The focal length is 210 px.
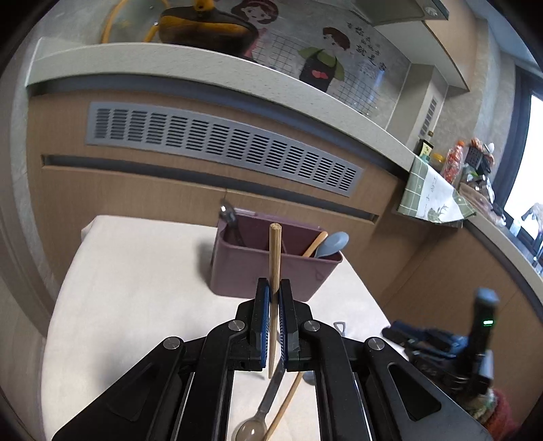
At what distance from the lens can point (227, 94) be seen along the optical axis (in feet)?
0.948

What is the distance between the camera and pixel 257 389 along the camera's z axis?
19.4 centimetres

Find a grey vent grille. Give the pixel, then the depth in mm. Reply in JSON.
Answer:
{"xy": [220, 146], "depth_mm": 338}

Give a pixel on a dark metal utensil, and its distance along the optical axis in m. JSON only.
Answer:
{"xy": [228, 217], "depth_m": 0.280}

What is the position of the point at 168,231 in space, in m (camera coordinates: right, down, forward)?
(-0.199, 0.004, 0.366)

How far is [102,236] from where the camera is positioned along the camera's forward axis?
0.930ft

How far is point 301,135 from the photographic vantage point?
368mm

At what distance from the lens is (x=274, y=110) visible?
32.6 centimetres

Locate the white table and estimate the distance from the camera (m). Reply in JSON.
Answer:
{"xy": [135, 288], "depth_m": 0.243}

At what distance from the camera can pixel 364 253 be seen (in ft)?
2.119

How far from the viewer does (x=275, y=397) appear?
0.191 m

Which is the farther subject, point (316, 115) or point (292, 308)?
point (316, 115)

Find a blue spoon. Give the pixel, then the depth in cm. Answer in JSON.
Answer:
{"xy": [333, 244], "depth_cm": 32.2}

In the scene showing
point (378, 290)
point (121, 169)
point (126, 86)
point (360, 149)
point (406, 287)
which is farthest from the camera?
point (378, 290)

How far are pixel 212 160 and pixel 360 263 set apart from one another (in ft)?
1.894

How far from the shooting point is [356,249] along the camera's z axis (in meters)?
0.616

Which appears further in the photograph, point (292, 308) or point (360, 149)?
point (360, 149)

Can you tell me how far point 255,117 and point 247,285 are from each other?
27.6 centimetres

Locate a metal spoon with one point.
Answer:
[261, 414]

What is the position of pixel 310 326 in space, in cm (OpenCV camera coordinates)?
(1.5, 3.7, 7.3)

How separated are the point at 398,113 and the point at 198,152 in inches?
46.24

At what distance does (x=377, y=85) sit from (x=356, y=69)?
0.170 meters

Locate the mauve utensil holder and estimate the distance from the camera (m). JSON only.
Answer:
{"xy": [246, 271], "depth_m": 0.273}
